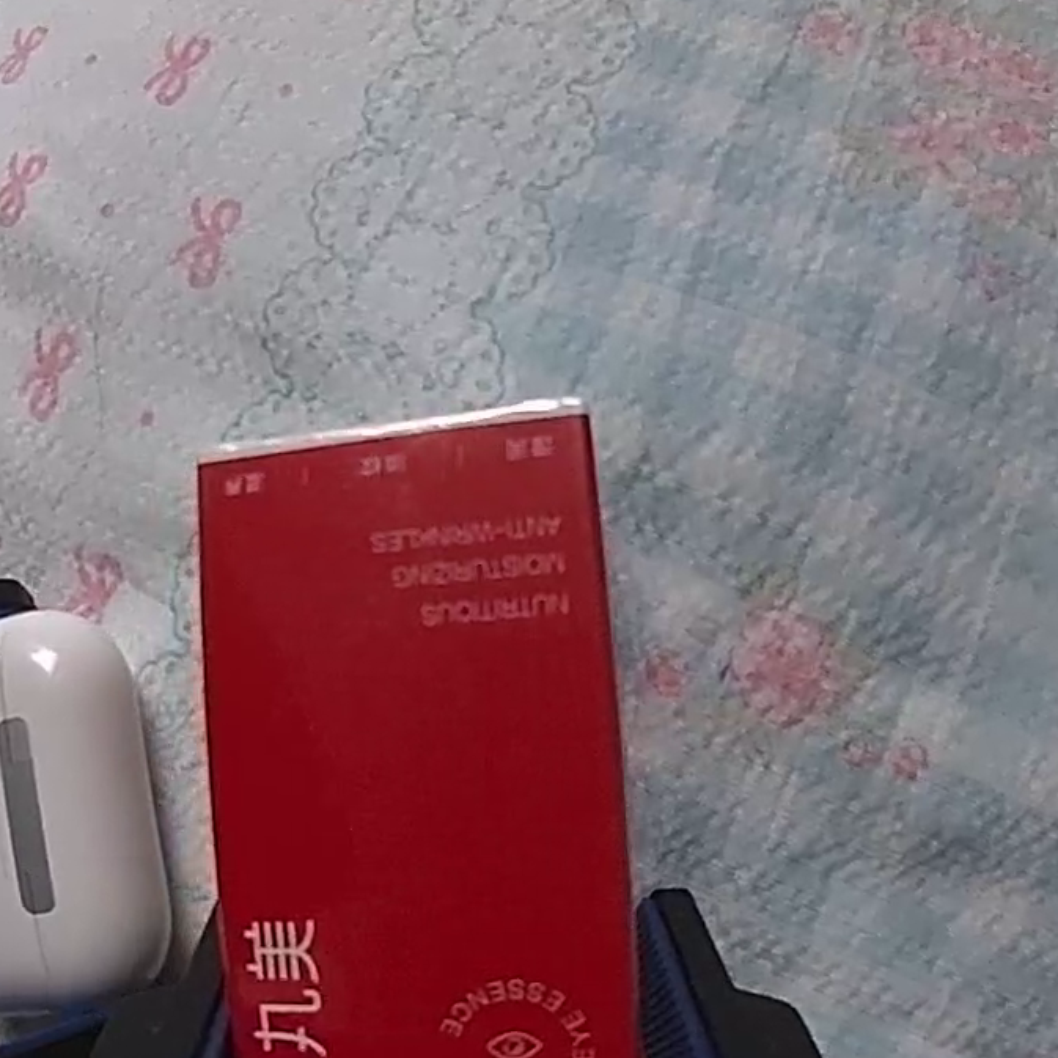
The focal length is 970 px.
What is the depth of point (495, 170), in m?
0.137
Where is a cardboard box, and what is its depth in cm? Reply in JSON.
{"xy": [409, 645], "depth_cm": 9.3}
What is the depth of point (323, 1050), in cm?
9.0
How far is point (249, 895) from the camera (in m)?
0.093
